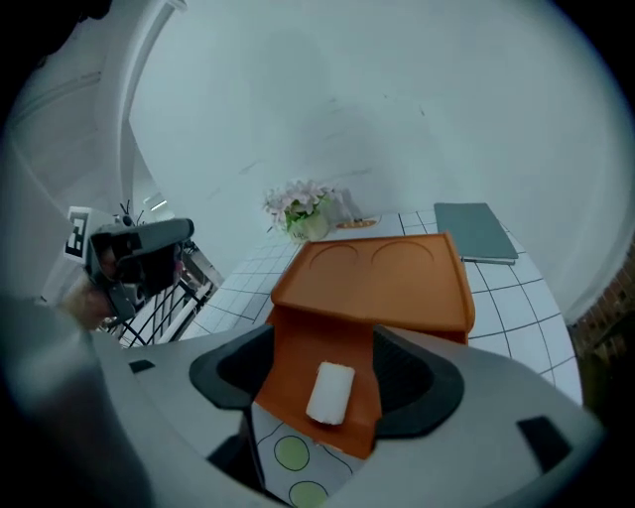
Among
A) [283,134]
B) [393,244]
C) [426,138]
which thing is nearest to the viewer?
[393,244]

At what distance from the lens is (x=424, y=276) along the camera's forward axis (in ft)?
0.51

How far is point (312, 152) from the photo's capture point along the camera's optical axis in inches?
15.35

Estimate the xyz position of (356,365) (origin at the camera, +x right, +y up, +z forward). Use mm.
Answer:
(48, -145, 163)

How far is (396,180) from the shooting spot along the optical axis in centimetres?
36.0

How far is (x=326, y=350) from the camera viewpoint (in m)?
0.20

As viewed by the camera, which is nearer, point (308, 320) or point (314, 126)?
point (308, 320)

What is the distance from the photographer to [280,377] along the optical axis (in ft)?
0.60

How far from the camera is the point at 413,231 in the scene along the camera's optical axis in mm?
325

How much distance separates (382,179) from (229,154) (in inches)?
21.86

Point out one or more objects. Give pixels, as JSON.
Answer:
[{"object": "grey-green notebook", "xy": [478, 231]}]

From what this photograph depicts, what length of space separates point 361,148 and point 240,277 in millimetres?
525

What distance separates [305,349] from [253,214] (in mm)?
593

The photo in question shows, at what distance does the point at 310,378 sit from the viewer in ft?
0.56

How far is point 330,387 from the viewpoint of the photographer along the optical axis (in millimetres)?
130

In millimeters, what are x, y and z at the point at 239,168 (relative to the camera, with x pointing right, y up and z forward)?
(-307, 326, 495)

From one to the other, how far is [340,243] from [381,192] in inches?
9.75

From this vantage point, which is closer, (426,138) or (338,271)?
(338,271)
